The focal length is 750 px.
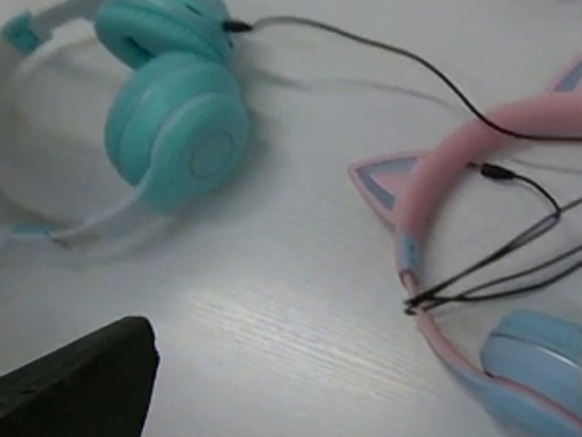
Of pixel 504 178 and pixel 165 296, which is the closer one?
pixel 504 178

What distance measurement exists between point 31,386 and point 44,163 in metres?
0.445

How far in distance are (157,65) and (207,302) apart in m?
0.142

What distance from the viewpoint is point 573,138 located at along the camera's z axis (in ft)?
1.439

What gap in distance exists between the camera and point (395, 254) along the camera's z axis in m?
0.412

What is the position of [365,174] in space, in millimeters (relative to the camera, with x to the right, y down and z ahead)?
(45, -26, 444)

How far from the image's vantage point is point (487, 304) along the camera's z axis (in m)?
0.420

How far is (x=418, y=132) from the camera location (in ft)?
1.546

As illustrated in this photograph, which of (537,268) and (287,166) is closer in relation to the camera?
(537,268)

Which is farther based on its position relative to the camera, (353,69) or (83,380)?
(353,69)

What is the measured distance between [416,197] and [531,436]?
147 mm

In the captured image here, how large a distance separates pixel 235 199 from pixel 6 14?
0.243 meters

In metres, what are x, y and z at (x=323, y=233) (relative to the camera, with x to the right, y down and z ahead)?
(0.021, 0.010, 0.463)

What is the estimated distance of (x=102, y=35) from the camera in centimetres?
48.3

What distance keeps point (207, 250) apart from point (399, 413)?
15.7 centimetres

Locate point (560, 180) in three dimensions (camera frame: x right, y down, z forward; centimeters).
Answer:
(16.2, -2.3, 43.5)

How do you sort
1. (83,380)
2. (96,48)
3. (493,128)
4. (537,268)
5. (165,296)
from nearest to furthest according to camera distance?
1. (83,380)
2. (537,268)
3. (493,128)
4. (165,296)
5. (96,48)

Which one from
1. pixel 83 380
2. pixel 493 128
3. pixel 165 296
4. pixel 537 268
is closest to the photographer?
pixel 83 380

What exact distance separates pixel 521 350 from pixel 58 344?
11.24 inches

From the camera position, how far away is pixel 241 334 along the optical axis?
0.452 meters

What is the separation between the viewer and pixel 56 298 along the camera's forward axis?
0.492 meters

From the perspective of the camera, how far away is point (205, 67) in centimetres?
44.9

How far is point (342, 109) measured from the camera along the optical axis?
1.608 feet
